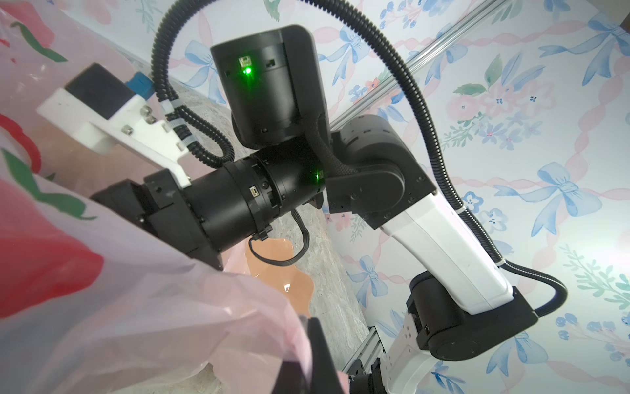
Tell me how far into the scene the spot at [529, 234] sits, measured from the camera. That's 60.7 cm.
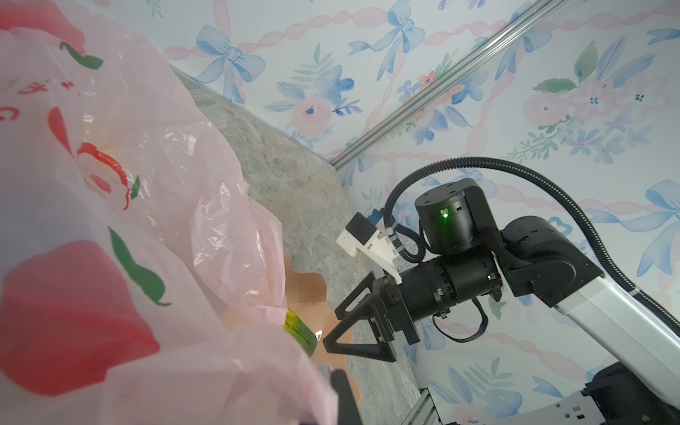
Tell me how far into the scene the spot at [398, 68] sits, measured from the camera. That's 77.8 cm.
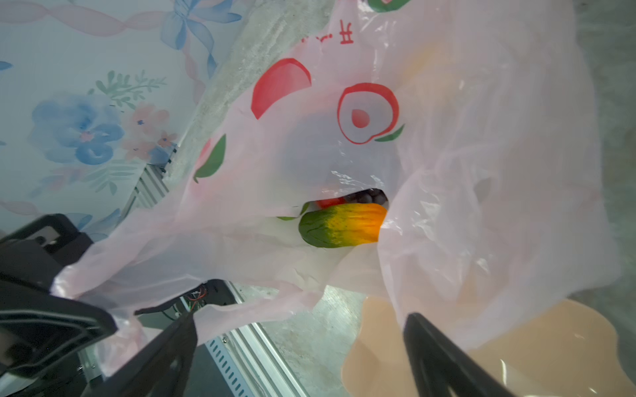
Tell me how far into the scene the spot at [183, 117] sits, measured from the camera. That's 57.1 cm.
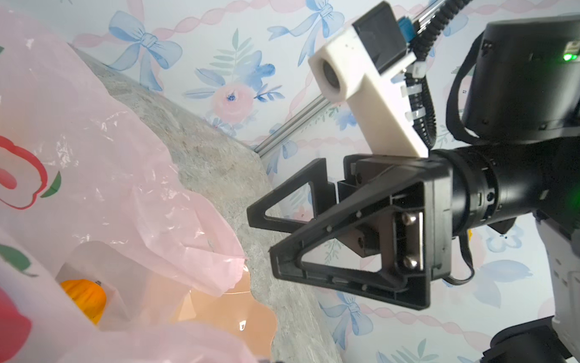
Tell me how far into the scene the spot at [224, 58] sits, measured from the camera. That's 69.6 cm.
